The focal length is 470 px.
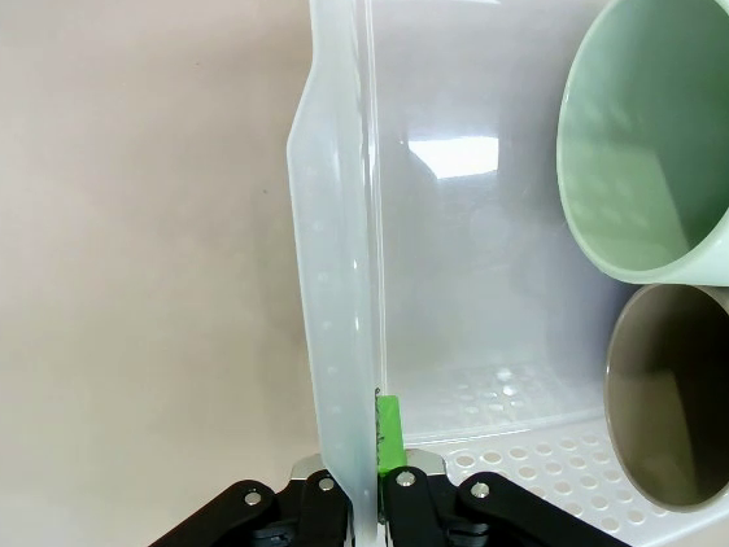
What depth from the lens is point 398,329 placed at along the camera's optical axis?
0.19 m

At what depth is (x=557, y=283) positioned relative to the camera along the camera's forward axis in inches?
7.21

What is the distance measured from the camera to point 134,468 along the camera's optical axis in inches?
8.50

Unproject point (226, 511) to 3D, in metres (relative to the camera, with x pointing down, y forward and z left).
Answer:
(0.049, 0.086, 0.028)

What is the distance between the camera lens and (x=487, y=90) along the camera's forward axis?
0.502ft

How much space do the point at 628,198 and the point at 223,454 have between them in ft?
0.69

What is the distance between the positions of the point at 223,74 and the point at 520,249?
12.9 cm

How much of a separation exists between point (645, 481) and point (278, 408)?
6.27 inches

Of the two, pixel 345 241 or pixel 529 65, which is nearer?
pixel 345 241

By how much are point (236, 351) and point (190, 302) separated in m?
0.03

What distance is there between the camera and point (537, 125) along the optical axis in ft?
0.53

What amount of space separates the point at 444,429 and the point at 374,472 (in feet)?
0.37

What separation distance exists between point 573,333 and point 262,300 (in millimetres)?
134

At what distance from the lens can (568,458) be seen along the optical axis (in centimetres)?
18.8

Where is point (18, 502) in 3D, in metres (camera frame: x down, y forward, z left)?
(0.157, 0.233, 0.239)

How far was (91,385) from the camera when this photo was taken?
19.7 cm

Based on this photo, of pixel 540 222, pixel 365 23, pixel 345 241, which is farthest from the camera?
pixel 540 222

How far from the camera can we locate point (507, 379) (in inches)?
7.84

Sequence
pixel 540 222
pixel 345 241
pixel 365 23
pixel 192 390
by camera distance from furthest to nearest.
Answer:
pixel 192 390, pixel 540 222, pixel 365 23, pixel 345 241

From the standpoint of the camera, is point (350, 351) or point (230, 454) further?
point (230, 454)

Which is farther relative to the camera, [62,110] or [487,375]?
[487,375]

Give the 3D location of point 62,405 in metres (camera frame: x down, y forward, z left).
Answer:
(0.067, 0.202, 0.156)

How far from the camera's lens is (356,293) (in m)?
0.09
